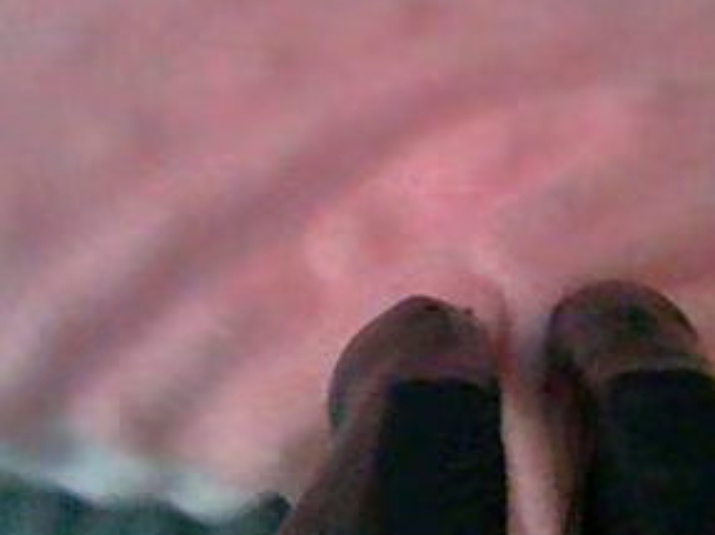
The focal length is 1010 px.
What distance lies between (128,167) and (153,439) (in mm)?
40

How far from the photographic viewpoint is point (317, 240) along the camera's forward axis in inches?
5.43

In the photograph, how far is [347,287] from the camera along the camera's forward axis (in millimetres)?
131

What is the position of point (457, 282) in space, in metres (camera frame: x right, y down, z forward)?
(0.011, 0.002, 0.111)

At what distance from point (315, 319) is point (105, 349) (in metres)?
0.034

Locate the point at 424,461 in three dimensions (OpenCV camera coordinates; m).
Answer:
(0.004, 0.013, 0.066)

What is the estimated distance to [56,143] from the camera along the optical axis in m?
0.154

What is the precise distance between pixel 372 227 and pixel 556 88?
3.6 centimetres

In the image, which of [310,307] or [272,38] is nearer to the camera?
[310,307]

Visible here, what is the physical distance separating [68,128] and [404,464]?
106 mm

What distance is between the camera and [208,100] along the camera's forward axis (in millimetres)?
152

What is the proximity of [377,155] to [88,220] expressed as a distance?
0.043 m

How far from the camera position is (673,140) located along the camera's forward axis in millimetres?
133

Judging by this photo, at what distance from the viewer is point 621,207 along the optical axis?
12.1 cm

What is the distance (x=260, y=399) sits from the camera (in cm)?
13.6

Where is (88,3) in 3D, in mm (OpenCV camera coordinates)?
(-44, -43, 167)

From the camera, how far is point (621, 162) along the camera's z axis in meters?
0.128

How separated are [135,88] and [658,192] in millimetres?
80

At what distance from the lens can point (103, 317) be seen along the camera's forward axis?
0.146 m
